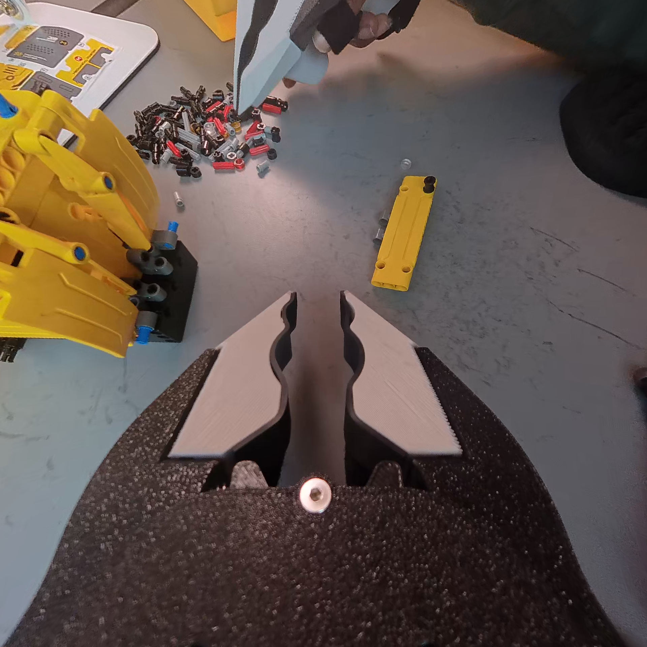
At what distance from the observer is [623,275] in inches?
7.24

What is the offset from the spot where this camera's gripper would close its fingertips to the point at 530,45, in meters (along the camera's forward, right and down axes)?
(0.124, 0.212, -0.269)

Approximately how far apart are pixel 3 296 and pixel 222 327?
9.5 cm

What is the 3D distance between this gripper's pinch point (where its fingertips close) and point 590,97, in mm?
285

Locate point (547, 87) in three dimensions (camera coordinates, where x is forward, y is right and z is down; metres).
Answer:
(0.250, 0.206, -0.217)

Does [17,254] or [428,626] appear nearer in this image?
[428,626]

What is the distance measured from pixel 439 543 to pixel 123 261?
16.6cm

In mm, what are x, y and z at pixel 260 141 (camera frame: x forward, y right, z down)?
(215, -50, -144)

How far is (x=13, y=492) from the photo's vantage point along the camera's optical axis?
136 mm

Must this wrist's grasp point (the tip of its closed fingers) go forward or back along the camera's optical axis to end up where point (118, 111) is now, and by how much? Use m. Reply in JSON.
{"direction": "forward", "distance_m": 0.079}

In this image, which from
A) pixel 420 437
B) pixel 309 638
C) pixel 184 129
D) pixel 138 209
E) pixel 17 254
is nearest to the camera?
pixel 309 638

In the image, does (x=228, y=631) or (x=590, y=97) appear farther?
(x=590, y=97)

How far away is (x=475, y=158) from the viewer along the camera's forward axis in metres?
0.219

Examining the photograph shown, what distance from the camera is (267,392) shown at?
7.9 centimetres

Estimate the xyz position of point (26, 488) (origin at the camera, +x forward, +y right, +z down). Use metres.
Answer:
(0.137, -0.150, 0.083)

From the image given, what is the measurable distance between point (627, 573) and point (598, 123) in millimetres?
293

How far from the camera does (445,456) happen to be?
63 millimetres

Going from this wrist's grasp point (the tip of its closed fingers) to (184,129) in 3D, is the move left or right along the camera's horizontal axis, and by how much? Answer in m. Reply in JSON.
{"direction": "left", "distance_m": 0.113}

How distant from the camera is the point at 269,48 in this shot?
0.178 meters

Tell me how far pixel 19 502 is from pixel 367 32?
1.223 feet

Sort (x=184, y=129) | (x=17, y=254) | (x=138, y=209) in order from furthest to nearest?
(x=184, y=129) → (x=138, y=209) → (x=17, y=254)

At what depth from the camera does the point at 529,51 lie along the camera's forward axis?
0.271m

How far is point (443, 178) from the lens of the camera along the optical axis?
21.2 cm

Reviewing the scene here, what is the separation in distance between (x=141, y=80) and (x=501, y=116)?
0.322 m

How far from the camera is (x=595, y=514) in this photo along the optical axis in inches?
5.39

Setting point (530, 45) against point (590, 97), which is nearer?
point (590, 97)

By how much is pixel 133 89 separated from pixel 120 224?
21.3 cm
